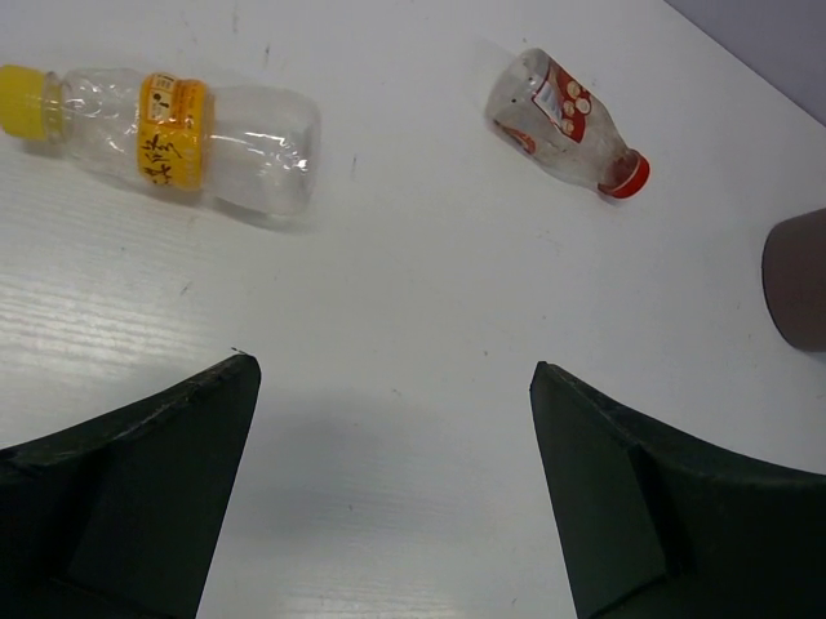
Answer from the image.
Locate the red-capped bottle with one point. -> (563, 117)
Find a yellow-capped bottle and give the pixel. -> (181, 124)
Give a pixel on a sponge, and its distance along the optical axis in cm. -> Not in the image.
